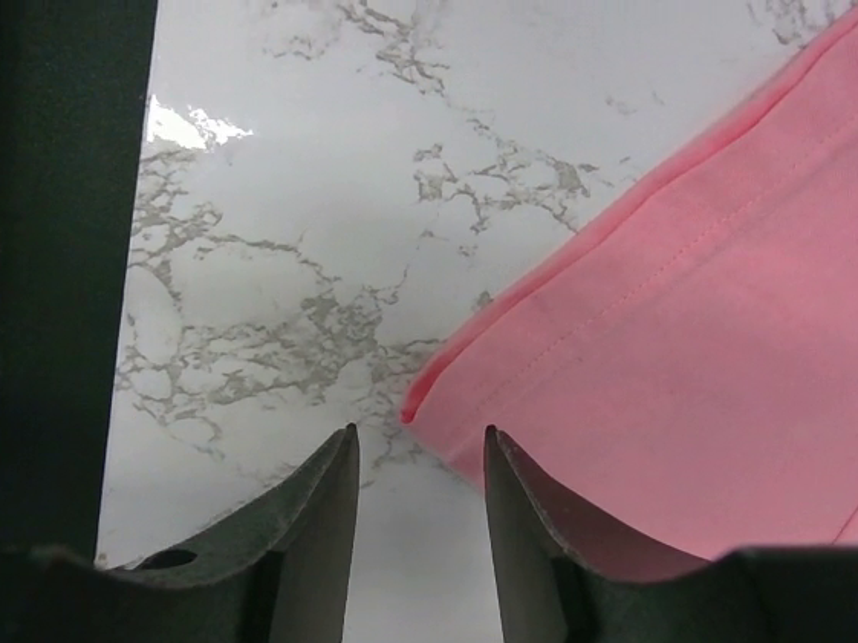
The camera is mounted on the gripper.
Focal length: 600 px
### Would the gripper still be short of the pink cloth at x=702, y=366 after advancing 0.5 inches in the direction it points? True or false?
True

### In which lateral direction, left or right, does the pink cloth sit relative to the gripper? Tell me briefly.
Hmm, right.

